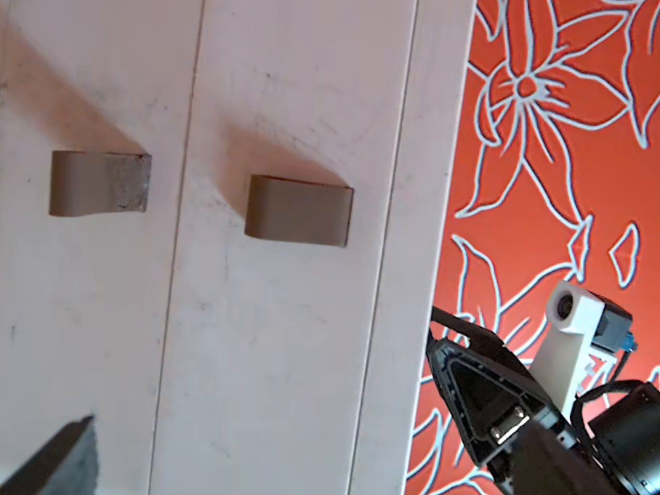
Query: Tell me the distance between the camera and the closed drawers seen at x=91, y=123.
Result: 17.3 cm.
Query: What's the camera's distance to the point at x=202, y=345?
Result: 18.8 cm.
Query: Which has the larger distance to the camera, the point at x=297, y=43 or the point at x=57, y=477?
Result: The point at x=297, y=43.
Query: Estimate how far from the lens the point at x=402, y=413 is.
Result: 19.1 cm.
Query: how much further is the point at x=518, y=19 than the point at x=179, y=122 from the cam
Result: 51.0 cm.
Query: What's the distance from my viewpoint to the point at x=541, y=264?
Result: 73.7 cm.
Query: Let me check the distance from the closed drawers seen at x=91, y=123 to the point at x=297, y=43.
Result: 8.2 cm.
